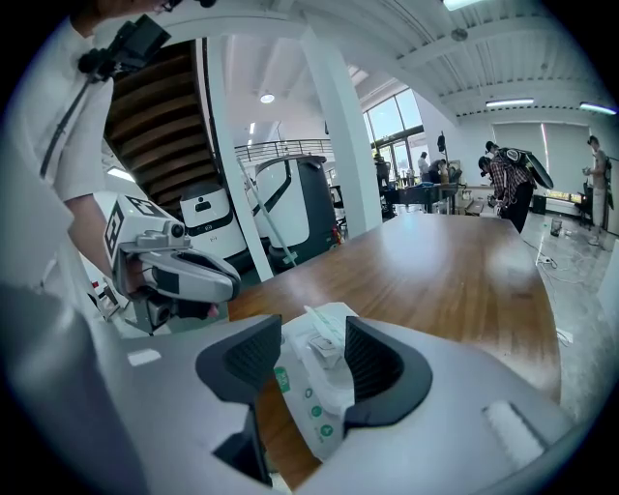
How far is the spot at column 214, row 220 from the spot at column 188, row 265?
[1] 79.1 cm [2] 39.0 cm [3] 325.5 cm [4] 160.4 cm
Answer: [4]
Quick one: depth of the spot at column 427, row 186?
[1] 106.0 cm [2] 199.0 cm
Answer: [1]
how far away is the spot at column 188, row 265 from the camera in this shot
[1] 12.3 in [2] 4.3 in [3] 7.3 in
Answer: [2]
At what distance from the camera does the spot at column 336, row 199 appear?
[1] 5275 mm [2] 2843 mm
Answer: [2]
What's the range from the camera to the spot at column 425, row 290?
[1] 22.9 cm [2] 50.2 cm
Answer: [1]
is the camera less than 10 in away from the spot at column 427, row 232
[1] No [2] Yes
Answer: [1]
